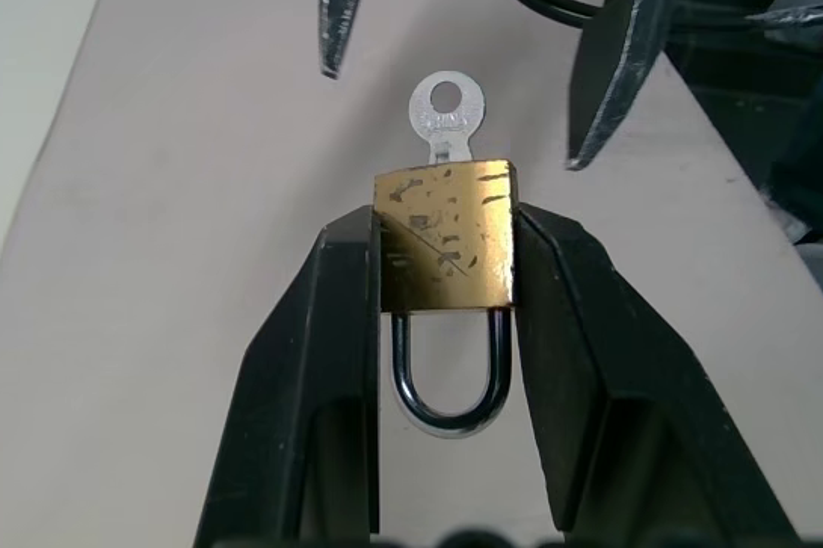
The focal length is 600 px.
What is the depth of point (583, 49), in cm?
15.4
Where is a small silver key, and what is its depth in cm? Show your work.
Location: (447, 132)
Edges: (409, 117), (483, 117)
Apparent size = 483 − 409 = 74 px
Actual size ≈ 1.4 cm
Distance from the camera = focal length × actual size / apparent size = 600 × 1.4 / 74 = 11.4 cm
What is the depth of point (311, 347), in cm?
6.6
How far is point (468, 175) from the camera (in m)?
0.096
